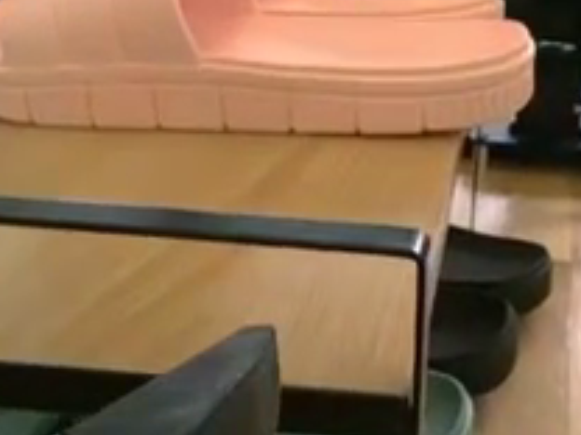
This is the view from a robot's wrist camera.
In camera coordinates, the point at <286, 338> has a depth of 21 centimetres.
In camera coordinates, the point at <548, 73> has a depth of 71 centimetres.
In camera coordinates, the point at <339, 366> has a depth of 20 centimetres.
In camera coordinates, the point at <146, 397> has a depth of 9 centimetres.
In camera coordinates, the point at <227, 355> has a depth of 10 centimetres.
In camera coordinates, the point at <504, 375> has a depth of 43 centimetres.
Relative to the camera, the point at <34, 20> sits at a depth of 35 centimetres.
